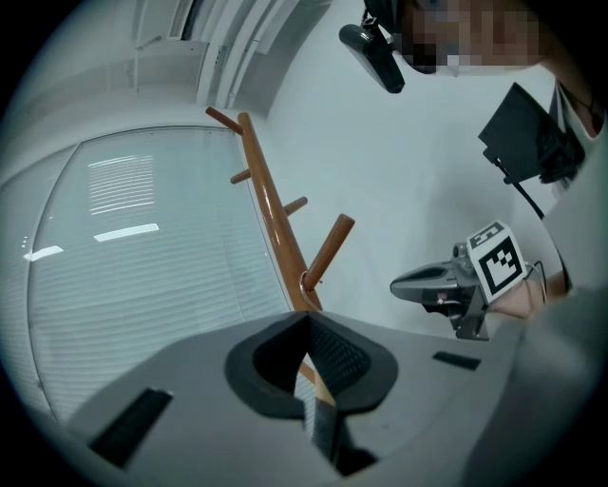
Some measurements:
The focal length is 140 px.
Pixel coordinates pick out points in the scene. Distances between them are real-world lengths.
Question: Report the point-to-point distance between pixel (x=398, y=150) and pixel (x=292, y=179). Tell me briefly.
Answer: Somewhere around 21 inches.

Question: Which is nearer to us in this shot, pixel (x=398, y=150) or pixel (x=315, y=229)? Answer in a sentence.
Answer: That's pixel (x=398, y=150).

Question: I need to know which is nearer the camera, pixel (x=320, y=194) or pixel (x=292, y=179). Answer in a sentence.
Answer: Pixel (x=320, y=194) is closest.

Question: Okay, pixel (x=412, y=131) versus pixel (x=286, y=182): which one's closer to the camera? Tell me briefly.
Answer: pixel (x=412, y=131)

